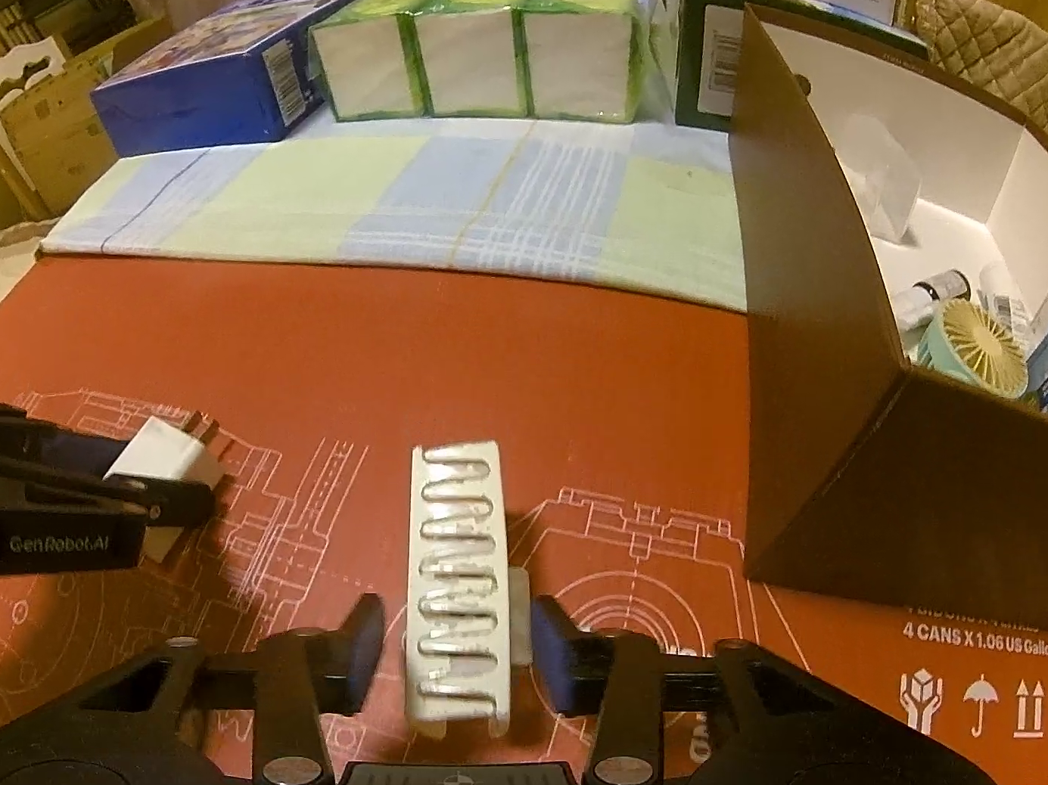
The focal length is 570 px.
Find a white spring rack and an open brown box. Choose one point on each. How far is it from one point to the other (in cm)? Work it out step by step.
White spring rack: at (457, 577), depth ≈ 13.4 cm
Open brown box: at (830, 371), depth ≈ 12.7 cm
Difference in the image plane ≈ 11.3 cm
Depth difference = 13.4 - 12.7 = 0.7 cm
Distance = √(difference in the image plane² + depth difference²) = √(11.3² + 0.7²) = 11.3 cm
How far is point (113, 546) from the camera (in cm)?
14.1
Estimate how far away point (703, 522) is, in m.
0.200
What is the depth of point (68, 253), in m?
0.381
